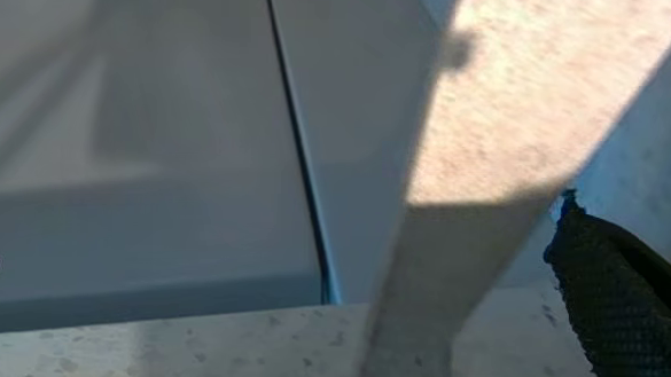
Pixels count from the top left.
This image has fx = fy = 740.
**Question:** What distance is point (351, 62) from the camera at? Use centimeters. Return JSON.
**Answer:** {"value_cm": 34.0}

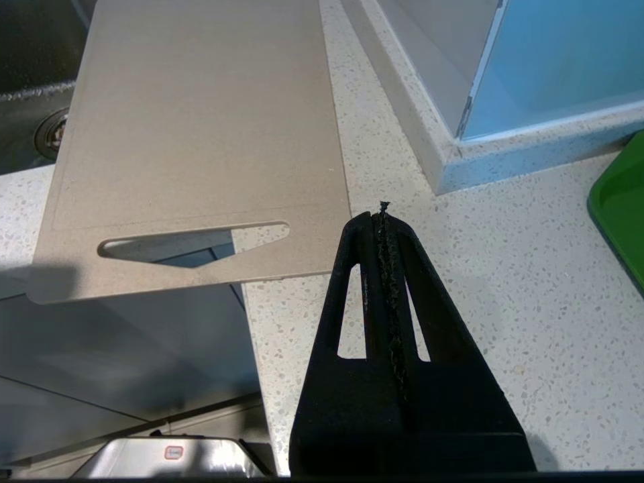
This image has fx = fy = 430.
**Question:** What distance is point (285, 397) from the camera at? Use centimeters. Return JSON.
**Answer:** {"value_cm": 28.8}

